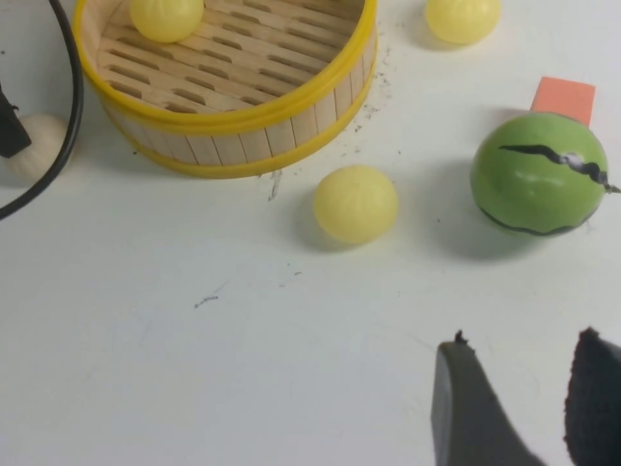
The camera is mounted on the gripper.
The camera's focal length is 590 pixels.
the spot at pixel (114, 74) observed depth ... 0.437 meters
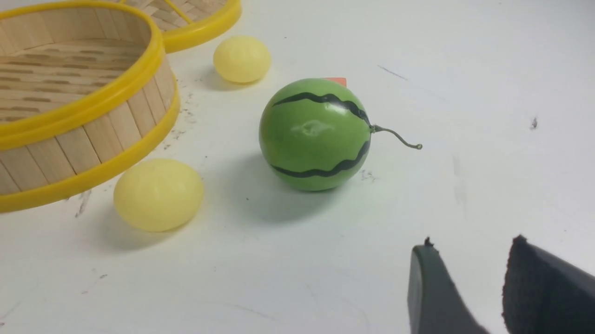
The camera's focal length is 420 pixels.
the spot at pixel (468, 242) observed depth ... 0.262 meters
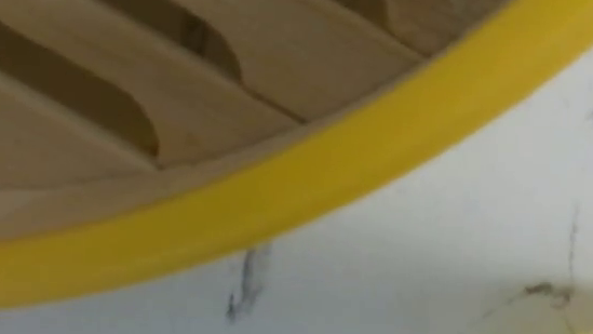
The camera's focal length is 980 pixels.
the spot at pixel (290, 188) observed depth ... 0.079 meters
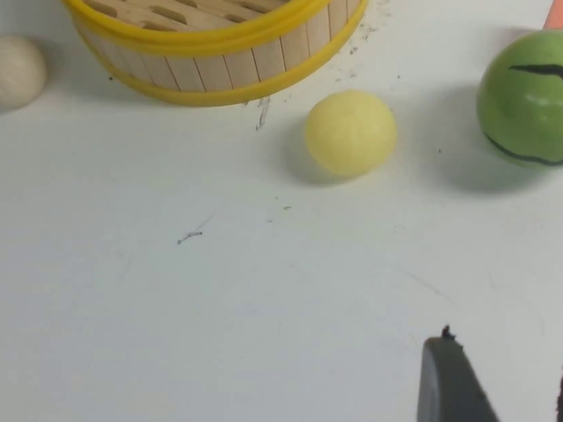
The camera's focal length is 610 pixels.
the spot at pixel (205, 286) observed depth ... 0.365 meters
